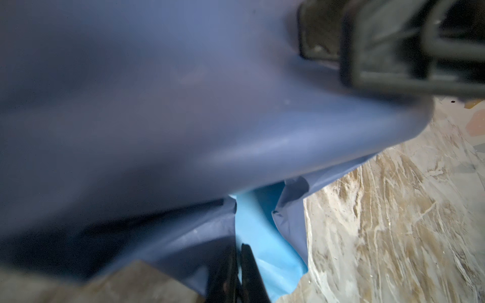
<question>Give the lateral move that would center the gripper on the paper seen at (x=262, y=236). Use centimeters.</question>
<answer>1.5 right</answer>
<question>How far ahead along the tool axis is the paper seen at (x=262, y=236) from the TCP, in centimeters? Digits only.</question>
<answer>1.3</answer>
